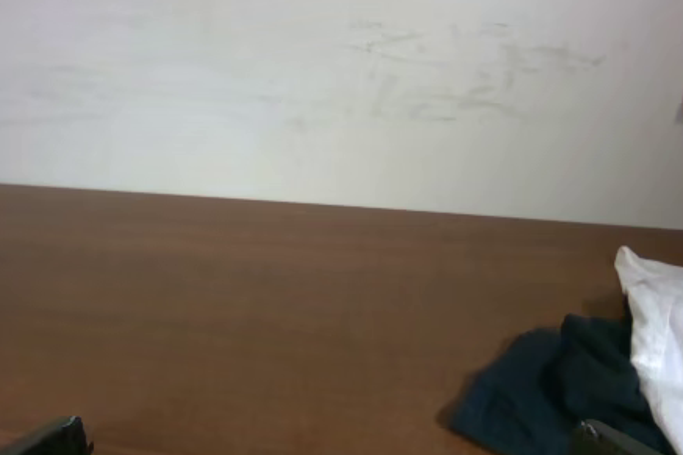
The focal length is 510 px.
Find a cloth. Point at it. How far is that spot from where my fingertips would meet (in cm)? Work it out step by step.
Where the fingertips would meet: pixel (325, 444), depth ≈ 9.5 cm
Cloth: pixel (558, 382), depth ≈ 34.1 cm
Forward = object depth - fingertip depth = 34.1 - 9.5 = 24.6 cm
Right of the fingertips ≈ 15.7 cm
Down from the fingertips ≈ 4.9 cm
Distance = sqrt(forward^2 + right^2 + down^2) = sqrt(24.6^2 + 15.7^2 + 4.9^2) = 29.6 cm
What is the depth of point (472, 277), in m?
0.49
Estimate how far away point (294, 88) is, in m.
0.57
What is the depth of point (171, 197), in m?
0.63
